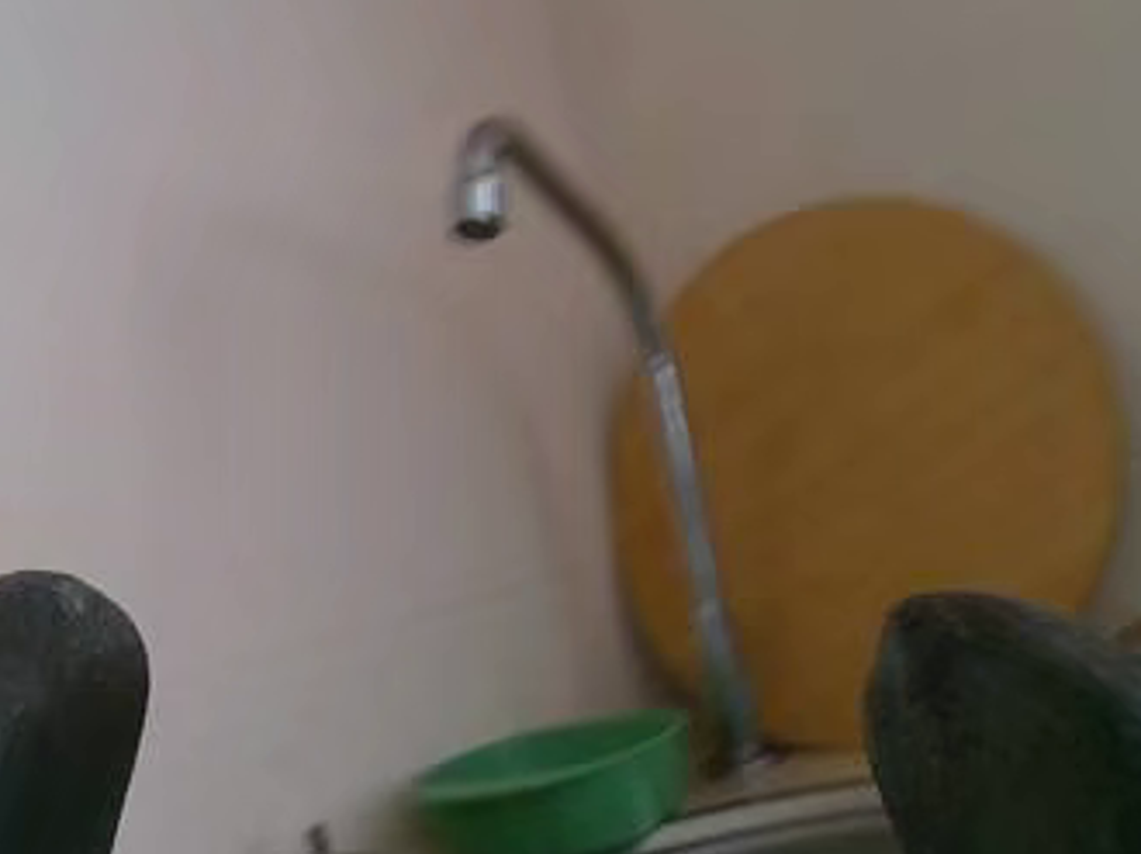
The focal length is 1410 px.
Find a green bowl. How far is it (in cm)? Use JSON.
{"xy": [575, 790], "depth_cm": 62.6}
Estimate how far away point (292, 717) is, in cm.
68.3
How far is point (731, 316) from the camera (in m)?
0.824
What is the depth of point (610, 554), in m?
0.857
